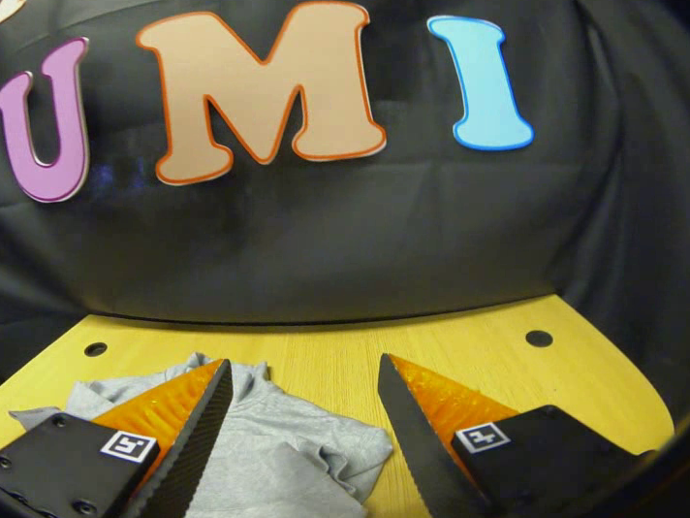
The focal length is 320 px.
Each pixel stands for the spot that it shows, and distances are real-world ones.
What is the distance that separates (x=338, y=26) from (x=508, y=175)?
0.400m

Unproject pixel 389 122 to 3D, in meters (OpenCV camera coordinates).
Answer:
(0.074, -0.233, 0.434)

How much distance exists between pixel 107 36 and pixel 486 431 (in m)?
0.664

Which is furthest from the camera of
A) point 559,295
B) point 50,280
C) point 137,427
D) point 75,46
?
point 559,295

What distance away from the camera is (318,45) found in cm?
37.4

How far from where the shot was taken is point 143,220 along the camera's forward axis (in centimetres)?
43.6

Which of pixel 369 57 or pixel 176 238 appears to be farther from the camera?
pixel 176 238

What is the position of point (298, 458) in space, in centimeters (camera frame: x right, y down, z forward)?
(-3.8, 24.6, 27.0)

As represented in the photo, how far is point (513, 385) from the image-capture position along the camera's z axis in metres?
0.381

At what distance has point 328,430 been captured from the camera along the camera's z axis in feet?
1.062

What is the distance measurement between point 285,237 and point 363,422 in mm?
332

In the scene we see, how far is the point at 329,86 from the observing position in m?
0.403

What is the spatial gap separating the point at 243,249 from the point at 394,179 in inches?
10.71

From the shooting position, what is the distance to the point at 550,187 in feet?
1.628

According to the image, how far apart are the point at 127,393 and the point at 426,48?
80.1 cm

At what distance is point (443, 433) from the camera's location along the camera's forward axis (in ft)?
0.273

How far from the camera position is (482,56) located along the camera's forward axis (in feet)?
1.327

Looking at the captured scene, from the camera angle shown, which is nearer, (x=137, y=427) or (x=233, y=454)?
(x=137, y=427)

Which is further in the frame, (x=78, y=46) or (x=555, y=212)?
(x=555, y=212)

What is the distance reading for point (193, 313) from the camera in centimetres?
52.2

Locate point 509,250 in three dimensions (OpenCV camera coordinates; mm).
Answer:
(310, -11, 530)

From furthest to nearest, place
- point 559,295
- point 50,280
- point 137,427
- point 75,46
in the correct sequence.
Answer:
point 559,295, point 50,280, point 75,46, point 137,427

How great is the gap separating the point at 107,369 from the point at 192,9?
0.745 m
